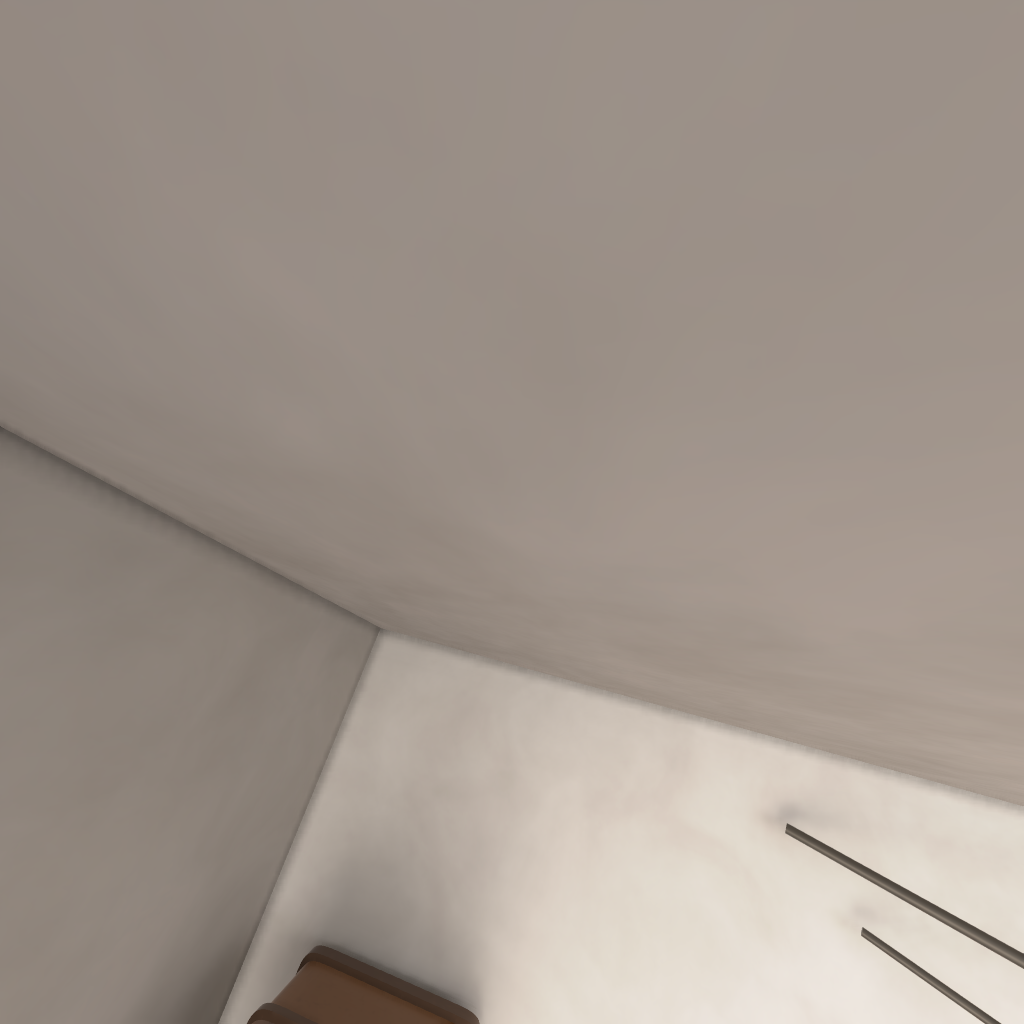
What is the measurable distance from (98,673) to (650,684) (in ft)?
3.90

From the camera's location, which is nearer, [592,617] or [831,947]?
[592,617]

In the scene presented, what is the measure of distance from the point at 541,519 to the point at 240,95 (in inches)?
10.57

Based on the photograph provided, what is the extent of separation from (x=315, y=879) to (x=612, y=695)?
48.72 inches

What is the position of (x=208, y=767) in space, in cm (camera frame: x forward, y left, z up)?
(92.4, 75.2, -63.3)

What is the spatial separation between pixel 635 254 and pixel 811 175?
0.153 ft

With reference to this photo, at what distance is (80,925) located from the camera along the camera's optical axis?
27.93 inches

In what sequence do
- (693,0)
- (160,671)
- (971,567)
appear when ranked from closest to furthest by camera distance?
1. (693,0)
2. (971,567)
3. (160,671)

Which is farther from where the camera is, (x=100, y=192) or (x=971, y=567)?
(x=971, y=567)

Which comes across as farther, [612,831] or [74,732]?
[612,831]

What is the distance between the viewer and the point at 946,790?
1.32 meters

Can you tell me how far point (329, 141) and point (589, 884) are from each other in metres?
1.81

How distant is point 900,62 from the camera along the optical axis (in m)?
0.08

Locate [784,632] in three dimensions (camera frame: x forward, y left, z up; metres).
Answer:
(0.407, -0.297, -0.132)

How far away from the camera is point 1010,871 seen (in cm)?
121.6

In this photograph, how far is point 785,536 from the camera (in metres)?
0.25

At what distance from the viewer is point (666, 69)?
0.09 metres

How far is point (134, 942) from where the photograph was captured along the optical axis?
825 mm

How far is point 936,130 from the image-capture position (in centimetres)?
8.8

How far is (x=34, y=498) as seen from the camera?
0.53 meters

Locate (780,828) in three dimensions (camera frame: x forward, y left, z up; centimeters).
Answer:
(129.7, -93.4, -110.1)

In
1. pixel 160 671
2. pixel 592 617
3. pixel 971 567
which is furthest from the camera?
pixel 160 671

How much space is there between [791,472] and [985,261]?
0.343 ft
